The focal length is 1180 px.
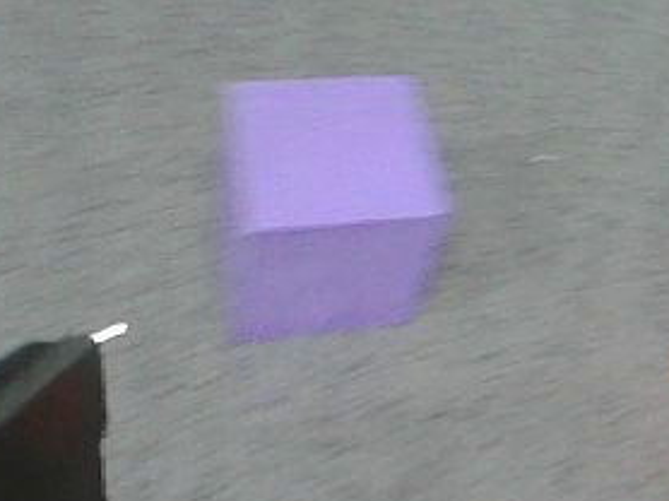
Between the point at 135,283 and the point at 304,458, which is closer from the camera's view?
the point at 304,458

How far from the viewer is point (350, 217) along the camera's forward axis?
359mm

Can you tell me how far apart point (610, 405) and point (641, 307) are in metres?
0.045

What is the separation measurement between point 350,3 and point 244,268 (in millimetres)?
179

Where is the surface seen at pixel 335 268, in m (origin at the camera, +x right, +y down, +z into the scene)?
(0.001, 0.006, 0.376)

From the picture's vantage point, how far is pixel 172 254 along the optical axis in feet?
1.374

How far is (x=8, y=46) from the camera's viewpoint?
0.470 meters

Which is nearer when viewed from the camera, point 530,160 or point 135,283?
point 135,283

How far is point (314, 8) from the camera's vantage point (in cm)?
50.2

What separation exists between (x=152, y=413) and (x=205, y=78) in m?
0.147

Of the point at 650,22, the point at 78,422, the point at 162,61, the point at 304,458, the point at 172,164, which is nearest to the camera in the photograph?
the point at 78,422

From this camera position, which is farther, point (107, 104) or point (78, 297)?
point (107, 104)

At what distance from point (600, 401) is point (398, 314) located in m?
0.075

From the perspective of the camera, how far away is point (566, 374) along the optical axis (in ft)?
1.320

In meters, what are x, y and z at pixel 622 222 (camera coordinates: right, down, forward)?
(0.110, -0.010, 0.447)

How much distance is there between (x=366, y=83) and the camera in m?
0.395

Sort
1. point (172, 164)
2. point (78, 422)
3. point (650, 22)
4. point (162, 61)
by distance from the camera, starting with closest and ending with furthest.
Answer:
1. point (78, 422)
2. point (172, 164)
3. point (162, 61)
4. point (650, 22)

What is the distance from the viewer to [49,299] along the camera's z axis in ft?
1.324

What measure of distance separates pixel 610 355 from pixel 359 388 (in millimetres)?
90

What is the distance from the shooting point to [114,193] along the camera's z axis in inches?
17.02

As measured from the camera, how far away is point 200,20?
490 mm

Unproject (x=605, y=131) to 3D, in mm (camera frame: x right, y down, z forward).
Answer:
(111, -49, 477)

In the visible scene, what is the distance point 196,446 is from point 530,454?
104 millimetres
